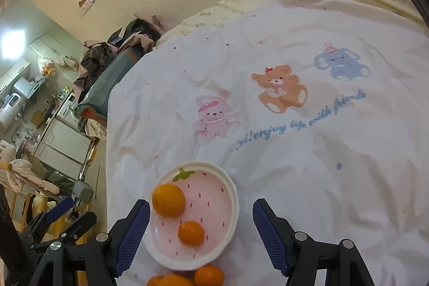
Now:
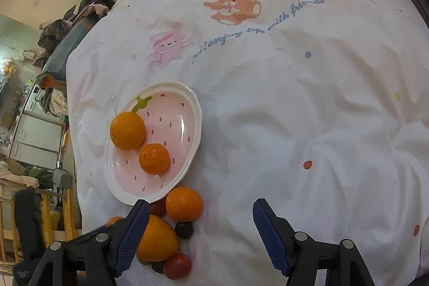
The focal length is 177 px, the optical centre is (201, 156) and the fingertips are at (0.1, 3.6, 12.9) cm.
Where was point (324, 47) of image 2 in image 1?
[355, 161]
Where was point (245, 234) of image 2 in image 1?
out of view
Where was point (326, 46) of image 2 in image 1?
[357, 159]
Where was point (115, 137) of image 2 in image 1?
[157, 206]
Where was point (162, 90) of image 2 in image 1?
[204, 169]
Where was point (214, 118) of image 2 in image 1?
[249, 214]
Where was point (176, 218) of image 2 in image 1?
[201, 285]
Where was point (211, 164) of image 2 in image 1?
[238, 248]
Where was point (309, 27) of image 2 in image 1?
[346, 135]
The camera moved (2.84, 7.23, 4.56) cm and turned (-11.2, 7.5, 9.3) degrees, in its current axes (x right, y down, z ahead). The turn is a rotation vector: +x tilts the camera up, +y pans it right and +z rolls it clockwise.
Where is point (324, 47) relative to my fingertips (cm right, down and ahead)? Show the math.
Match in image 1: (355, 161)
Lens distortion: too large to triangulate
Depth ≈ 14.4 cm
Right of the camera ≈ 15.0 cm
Down from the camera ≈ -13.2 cm
Offset = (right, down, depth) − fingertips = (15.0, -13.2, 14.4) − (0.1, 3.6, 12.9) = (14.9, -16.8, 1.5) cm
Between the fingers? no
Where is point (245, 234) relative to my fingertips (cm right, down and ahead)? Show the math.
Match in image 1: out of view, so can't triangulate
Depth ≈ 15.0 cm
Right of the camera ≈ 4.1 cm
Down from the camera ≈ 7.3 cm
Offset = (right, down, depth) − fingertips = (4.1, 7.3, 15.0) − (0.1, 3.6, 12.9) = (4.0, 3.7, 2.1) cm
Between the fingers? no
